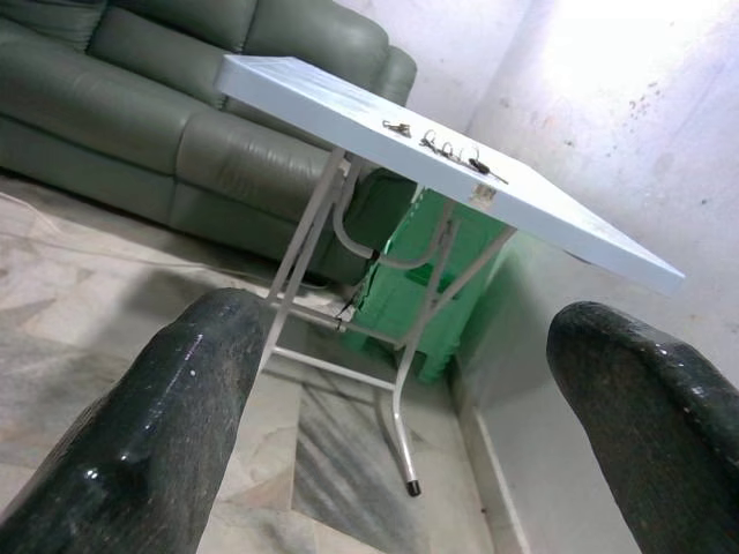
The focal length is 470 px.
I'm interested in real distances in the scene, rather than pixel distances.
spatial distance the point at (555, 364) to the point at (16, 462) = 100.0 centimeters
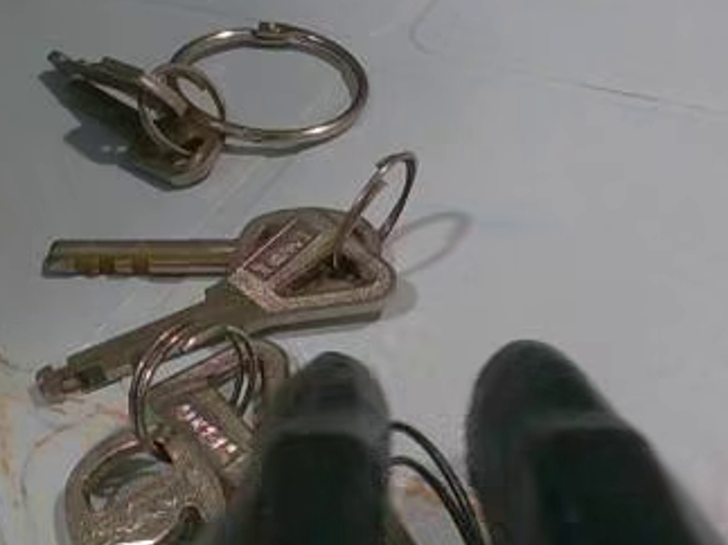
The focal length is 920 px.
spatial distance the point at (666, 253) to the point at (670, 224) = 0.8 centimeters
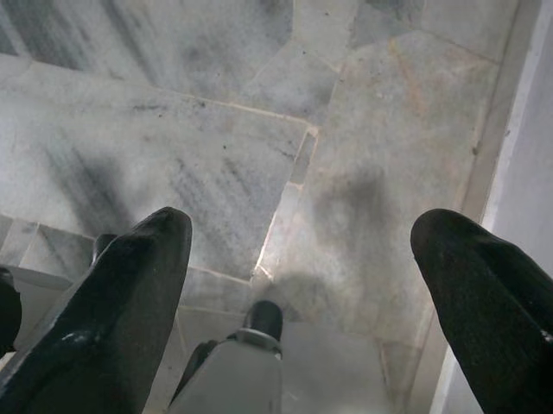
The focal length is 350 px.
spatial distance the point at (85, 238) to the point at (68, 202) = 8.0 centimeters
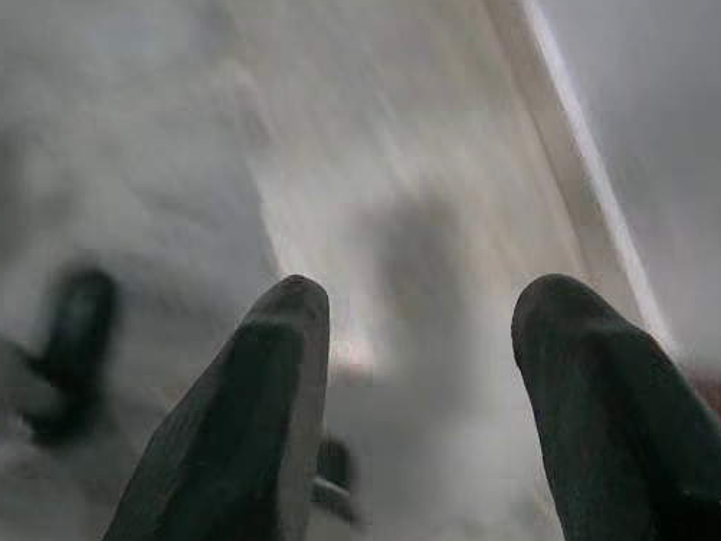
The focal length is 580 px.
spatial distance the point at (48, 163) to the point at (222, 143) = 19.4 centimeters
